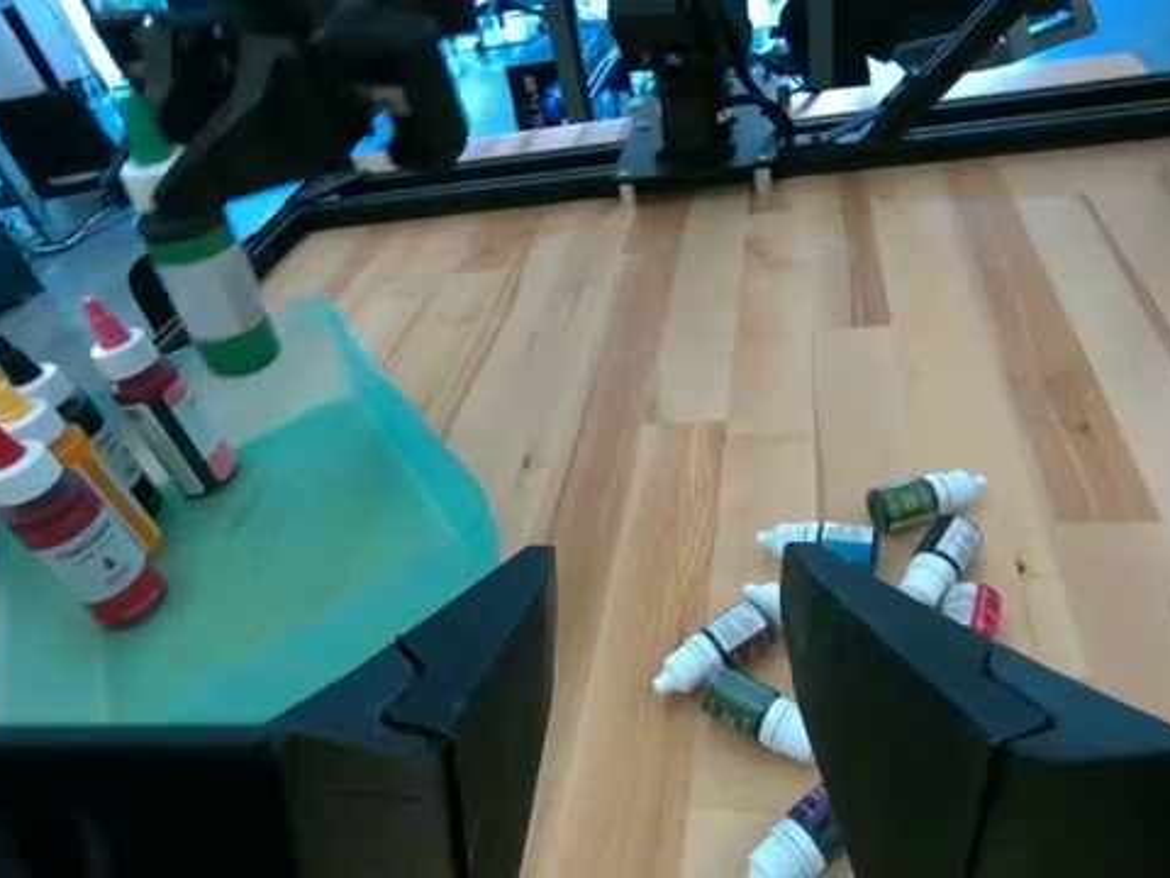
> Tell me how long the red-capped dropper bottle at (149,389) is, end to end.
about 4.6 in
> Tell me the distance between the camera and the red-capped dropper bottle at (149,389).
about 15.8 in
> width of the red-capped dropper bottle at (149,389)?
about 1.2 in
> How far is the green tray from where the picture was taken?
about 15.5 in
